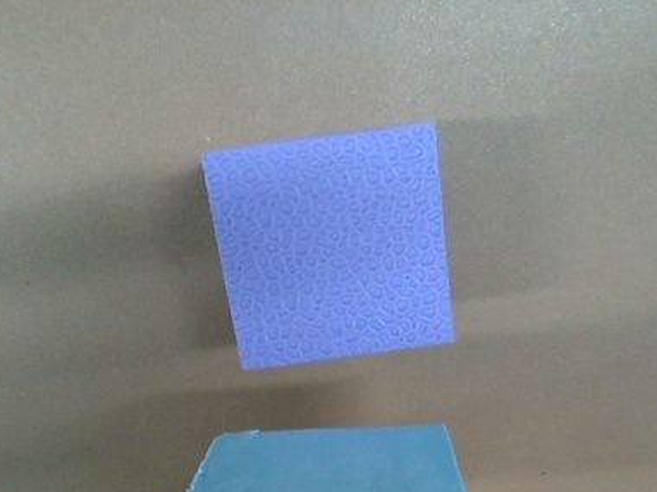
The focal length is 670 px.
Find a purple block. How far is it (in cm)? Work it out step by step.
Position in the image: (329, 222)
Endpoints: (222, 261), (444, 231)
Size in the image = √((444 - 222)² + (261 - 231)²) = 224 px
Real size ≈ 5.9 cm
Depth = focal length × real size / size in the image = 670 × 5.9 / 224 = 17.6 cm
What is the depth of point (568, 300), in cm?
24.7
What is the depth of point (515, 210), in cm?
23.5
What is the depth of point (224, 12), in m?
0.210
